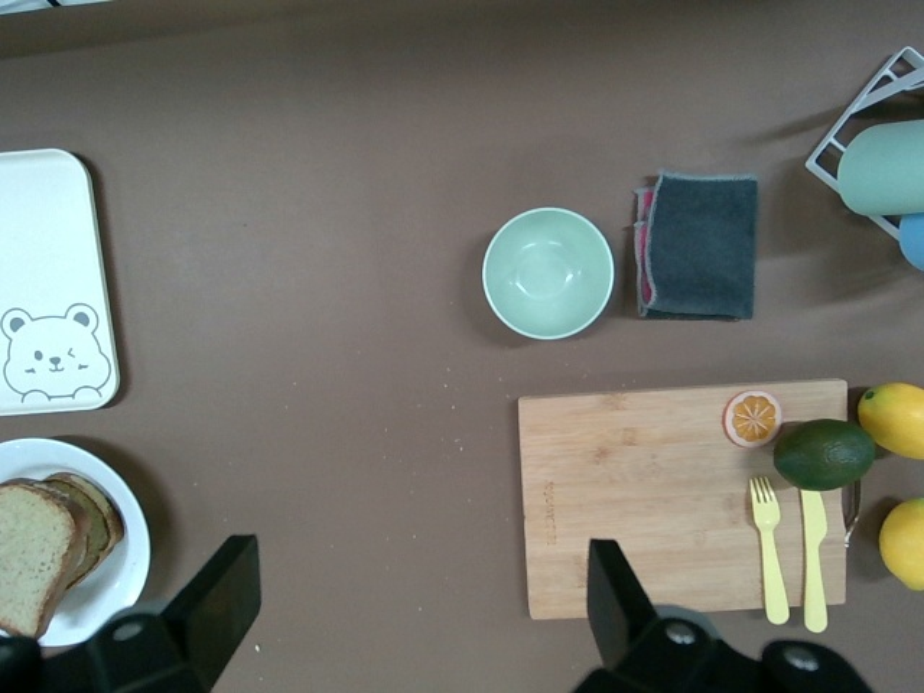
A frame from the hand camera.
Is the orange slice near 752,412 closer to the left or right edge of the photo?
right
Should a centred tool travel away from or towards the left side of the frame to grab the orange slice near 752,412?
away from
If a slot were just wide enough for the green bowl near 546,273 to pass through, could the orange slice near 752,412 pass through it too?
yes
